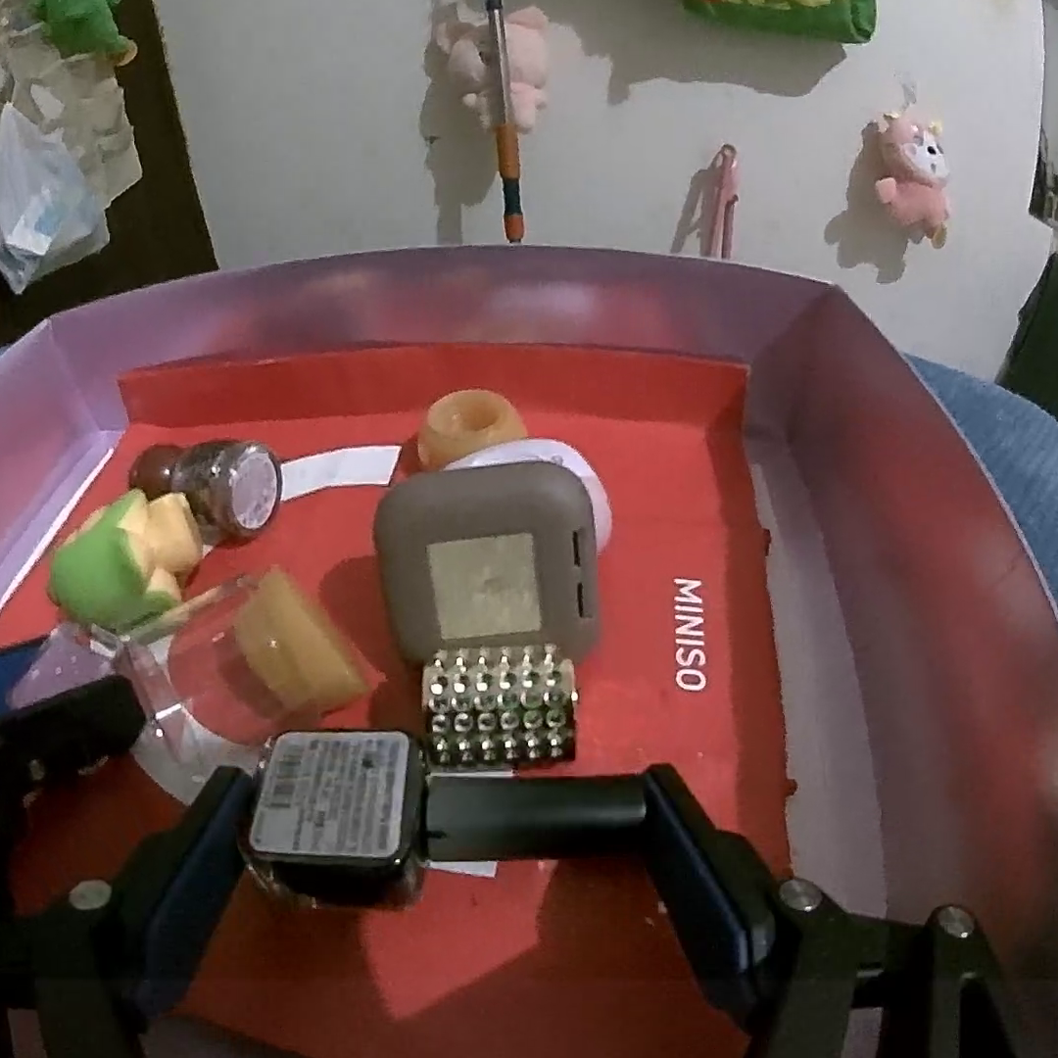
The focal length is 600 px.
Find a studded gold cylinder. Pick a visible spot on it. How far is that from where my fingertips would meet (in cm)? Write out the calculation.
Where the fingertips would meet: at (447, 782), depth: about 12.9 cm
Studded gold cylinder: at (498, 708), depth: about 11.5 cm
Ahead = object depth - fingertip depth = 11.5 - 12.9 = -1.4 cm
Right of the fingertips: about 1.0 cm
Down from the fingertips: about -1.9 cm
Straight-line distance = sqrt(ahead^2 + right^2 + down^2) = sqrt((-1.4)^2 + 1.0^2 + (-1.9)^2) = 2.6 cm
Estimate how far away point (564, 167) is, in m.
0.847
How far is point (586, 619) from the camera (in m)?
0.130
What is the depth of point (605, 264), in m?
0.160
